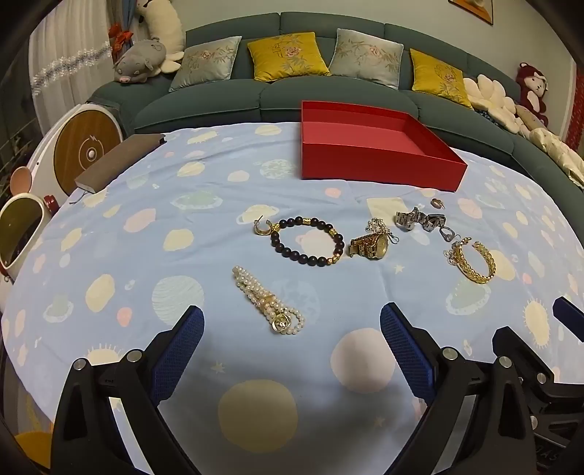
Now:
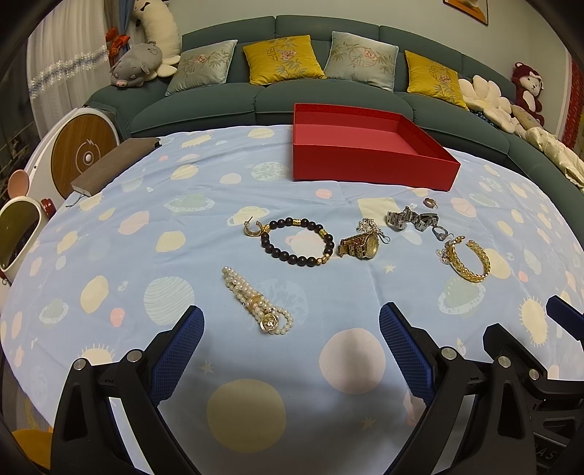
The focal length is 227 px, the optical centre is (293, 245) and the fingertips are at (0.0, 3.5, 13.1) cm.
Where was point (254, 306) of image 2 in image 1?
[266, 306]
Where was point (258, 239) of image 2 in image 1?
[268, 238]
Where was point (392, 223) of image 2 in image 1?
[401, 223]
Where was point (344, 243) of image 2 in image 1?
[354, 243]
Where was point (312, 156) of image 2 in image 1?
[321, 155]
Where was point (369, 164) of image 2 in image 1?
[377, 163]
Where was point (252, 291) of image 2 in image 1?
[263, 291]
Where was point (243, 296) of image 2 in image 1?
[255, 296]
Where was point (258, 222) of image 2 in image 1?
[268, 221]
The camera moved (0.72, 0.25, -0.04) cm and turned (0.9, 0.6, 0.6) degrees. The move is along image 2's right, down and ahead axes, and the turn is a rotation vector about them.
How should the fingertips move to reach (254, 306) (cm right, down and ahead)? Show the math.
Match in image 1: (266, 306)
Lens distortion: small
Without the rotation = (266, 306) rotated by (-0.9, -0.6, -0.6) degrees = (264, 310)
Shift in x = 264 − 254 = 10 px
Pixels from centre = 264 − 293 = -29 px
Depth = (focal length × move right − pixels from centre × move ahead) ÷ shift = (227 × 0.72 − (-29) × (-0.04)) ÷ 10 = (163.44 − 1.16) ÷ 10 = 162.28 ÷ 10 = 16.2 cm
Right of the camera ≈ -2.9 cm
Down from the camera ≈ 4.5 cm
Offset = (right, down, depth) − fingertips = (-2.9, 4.5, 16.2) − (0.0, 3.5, 13.1) = (-2.9, 1.0, 3.1) cm
Would the fingertips close on that exact spot? no
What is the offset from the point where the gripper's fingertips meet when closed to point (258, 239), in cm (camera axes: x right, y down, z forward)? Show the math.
Match in image 1: (268, 238)
Lens distortion: small
Without the rotation = (268, 238) rotated by (-0.9, -0.6, -0.6) degrees = (266, 242)
Shift in x = 266 − 258 = 8 px, too small to triangulate
Depth ≈ 21.1 cm
Right of the camera = (x − centre x) × depth ÷ focal length = (258 − 293) × 21.1 ÷ 227 = -3.3 cm
Down from the camera = (y − centre y) × depth ÷ focal length = (239 − 245) × 21.1 ÷ 227 = -0.6 cm
Offset = (right, down, depth) − fingertips = (-3.3, -0.6, 21.1) − (0.0, 3.5, 13.1) = (-3.3, -4.1, 8.0) cm
Would the fingertips close on that exact spot? no
